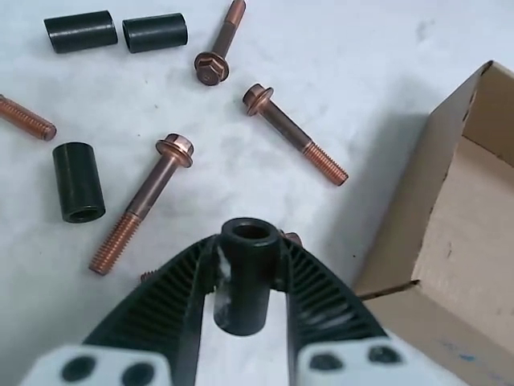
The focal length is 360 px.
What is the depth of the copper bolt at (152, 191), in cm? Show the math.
Actual size ≈ 7.1 cm
Endpoints: (109, 271), (183, 137)
Size in the image = √((183 - 109)² + (271 - 137)²) = 153 px
Depth = focal length × actual size / size in the image = 360 × 7.1 / 153 = 16.7 cm
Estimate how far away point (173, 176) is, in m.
0.185
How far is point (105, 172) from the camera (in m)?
0.179
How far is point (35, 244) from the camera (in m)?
0.159
